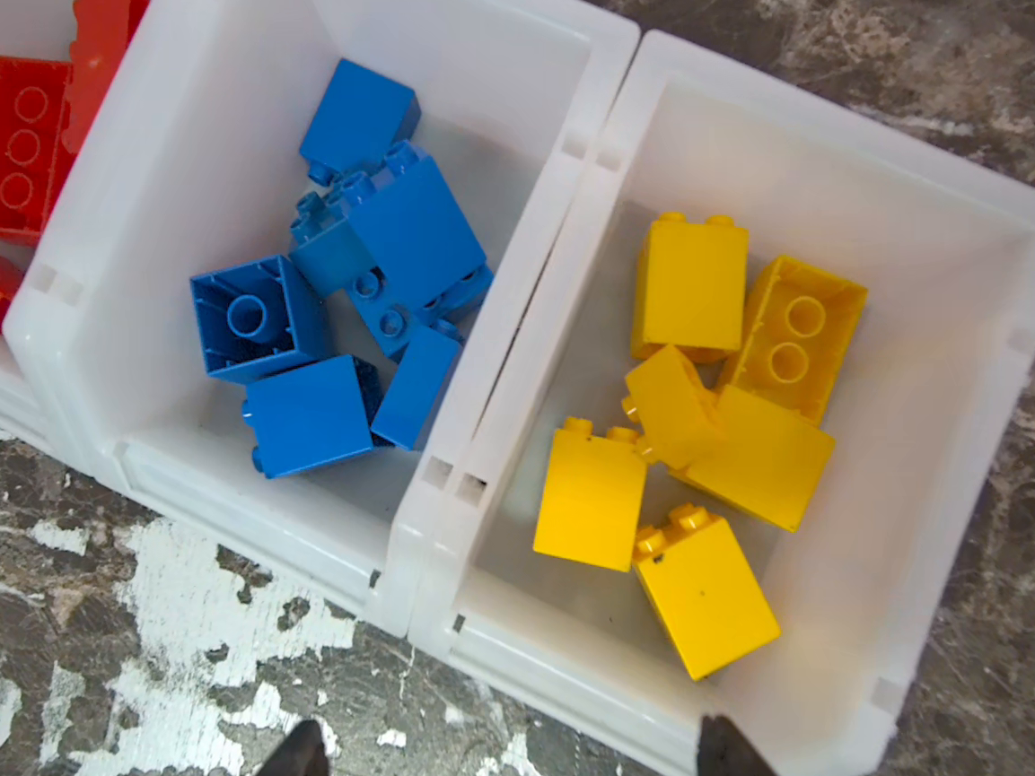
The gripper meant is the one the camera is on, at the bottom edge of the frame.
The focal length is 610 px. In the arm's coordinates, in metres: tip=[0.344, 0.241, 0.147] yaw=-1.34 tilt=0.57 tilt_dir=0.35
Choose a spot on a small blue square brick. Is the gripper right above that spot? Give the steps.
Small blue square brick: pixel (312, 405)
Where the gripper would land: (528, 602)
Error right in the picture ≈ -0.072 m
Error up in the picture ≈ 0.062 m
Picture right, in the arm's axes = (cos(yaw), sin(yaw)) = (cos(-1.34), sin(-1.34)) = (0.229, -0.973)
Picture up, in the arm's axes = (-sin(yaw), cos(yaw)) = (0.973, 0.229)
Move = error right × picture right + error up × picture up = -0.072 × (0.229, -0.973) + 0.062 × (0.973, 0.229) = (0.044, 0.084) m
Target = tip + move = (0.344, 0.241) + (0.044, 0.084) = (0.388, 0.325) m
Distance to move = √(0.044² + 0.084²) = 0.095 m
Lined up (within 0.02 m)? 0.095 ≥ 0.02, so no
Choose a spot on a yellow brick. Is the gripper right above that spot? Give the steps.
Yellow brick: pixel (689, 562)
Where the gripper would land: (528, 602)
Error right in the picture ≈ 0.052 m
Error up in the picture ≈ 0.015 m
Picture right, in the arm's axes = (cos(yaw), sin(yaw)) = (cos(-1.34), sin(-1.34)) = (0.229, -0.973)
Picture up, in the arm's axes = (-sin(yaw), cos(yaw)) = (0.973, 0.229)
Move = error right × picture right + error up × picture up = 0.052 × (0.229, -0.973) + 0.015 × (0.973, 0.229) = (0.027, -0.047) m
Target = tip + move = (0.344, 0.241) + (0.027, -0.047) = (0.371, 0.194) m
Distance to move = √(0.027² + (-0.047)²) = 0.054 m
Lined up (within 0.02 m)? 0.054 ≥ 0.02, so no
